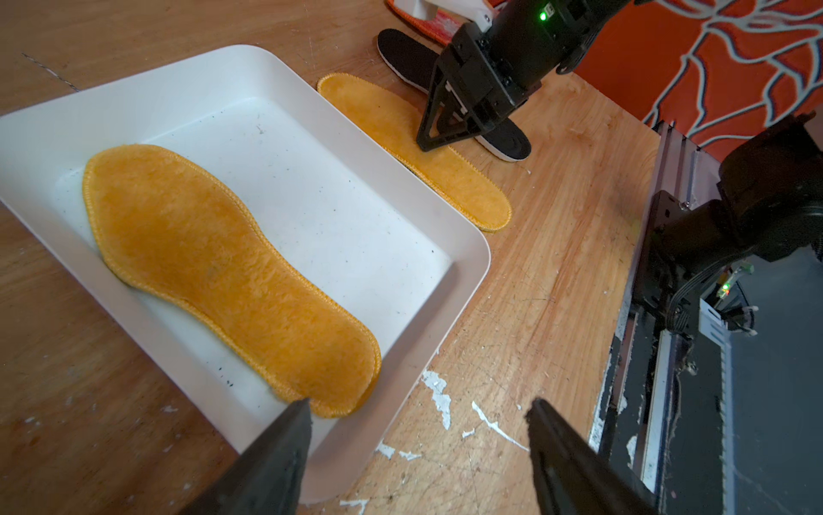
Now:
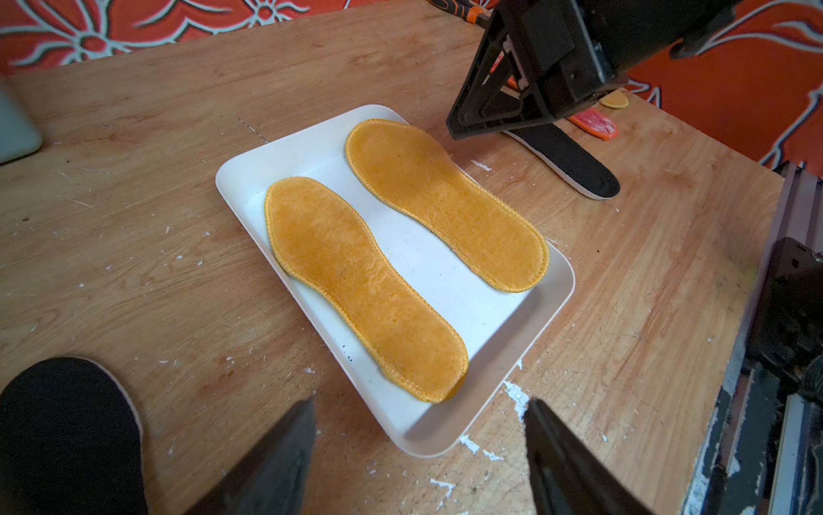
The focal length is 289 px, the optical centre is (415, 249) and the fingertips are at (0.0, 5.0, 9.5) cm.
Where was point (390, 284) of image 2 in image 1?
[281, 281]
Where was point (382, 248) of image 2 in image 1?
[269, 236]
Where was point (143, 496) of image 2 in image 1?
out of view
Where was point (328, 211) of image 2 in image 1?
[187, 192]
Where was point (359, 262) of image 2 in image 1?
[236, 257]
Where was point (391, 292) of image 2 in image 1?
[283, 291]
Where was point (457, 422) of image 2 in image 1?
[373, 431]
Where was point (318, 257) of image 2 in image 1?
[173, 257]
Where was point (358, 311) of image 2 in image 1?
[236, 323]
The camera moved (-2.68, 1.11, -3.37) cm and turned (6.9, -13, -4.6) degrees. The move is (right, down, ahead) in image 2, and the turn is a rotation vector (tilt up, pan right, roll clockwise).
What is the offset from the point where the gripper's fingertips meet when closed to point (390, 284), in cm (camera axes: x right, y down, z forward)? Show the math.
Match in image 1: (281, 281)
Lens distortion: small
Corrected for the turn = (281, 281) rotated by (-6.9, 13, 4.6) degrees = (349, 305)
Disparity in x = 349 − 390 = -41 px
Pixels from centre = 349 − 415 = -66 px
Depth = (focal length × move right − pixels from centre × move ahead) / disparity = (289 × (-2.68) − (-66) × (-3.37)) / (-41) = (-774.52 − 222.42) / (-41) = -996.94 / (-41) = 24.3 cm
Right of the camera = (x − centre x) × depth / focal length = (390 − 415) × 24.3 / 289 = -2.1 cm
Down from the camera = (y − centre y) × depth / focal length = (284 − 249) × 24.3 / 289 = 2.9 cm
Offset = (right, down, depth) − fingertips = (-2.1, 2.9, 24.3) − (0.0, 5.0, 9.5) = (-2.1, -2.1, 14.8) cm
Is that point where the fingertips would close? no
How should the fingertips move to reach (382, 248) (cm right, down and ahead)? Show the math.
Match in image 1: (269, 236)
Lens distortion: small
Corrected for the turn = (269, 236) rotated by (-6.9, 13, 4.6) degrees = (344, 262)
Disparity in x = 344 − 382 = -38 px
Pixels from centre = 344 − 415 = -71 px
Depth = (focal length × move right − pixels from centre × move ahead) / disparity = (289 × (-2.68) − (-71) × (-3.37)) / (-38) = (-774.52 − 239.27) / (-38) = -1013.79 / (-38) = 26.7 cm
Right of the camera = (x − centre x) × depth / focal length = (382 − 415) × 26.7 / 289 = -3.0 cm
Down from the camera = (y − centre y) × depth / focal length = (248 − 249) × 26.7 / 289 = -0.1 cm
Offset = (right, down, depth) − fingertips = (-3.0, -0.1, 26.7) − (0.0, 5.0, 9.5) = (-3.0, -5.1, 17.2) cm
Is that point where the fingertips would close? no
